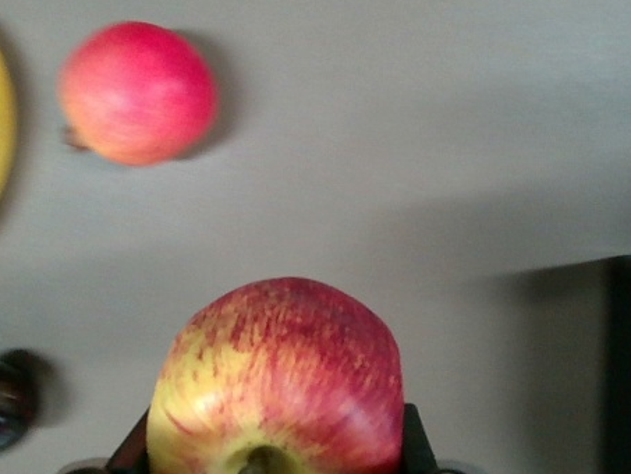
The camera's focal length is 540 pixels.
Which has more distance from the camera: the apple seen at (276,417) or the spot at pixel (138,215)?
the spot at pixel (138,215)
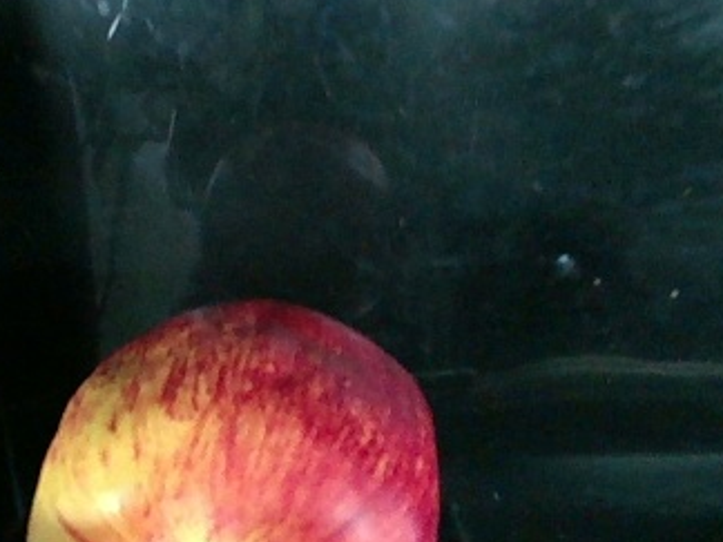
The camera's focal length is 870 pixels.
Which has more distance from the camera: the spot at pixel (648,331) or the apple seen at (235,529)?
the spot at pixel (648,331)
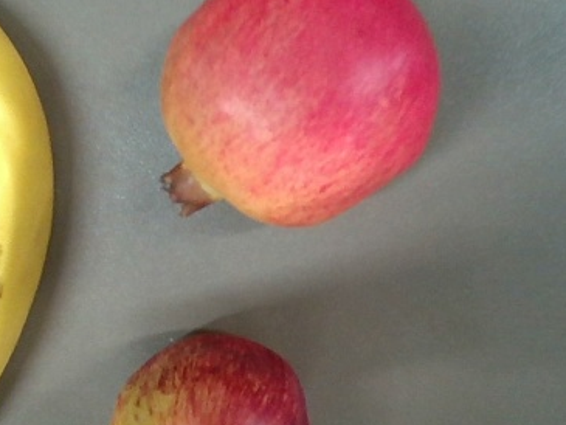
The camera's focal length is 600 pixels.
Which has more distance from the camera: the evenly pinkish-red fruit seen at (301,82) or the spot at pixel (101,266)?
the spot at pixel (101,266)
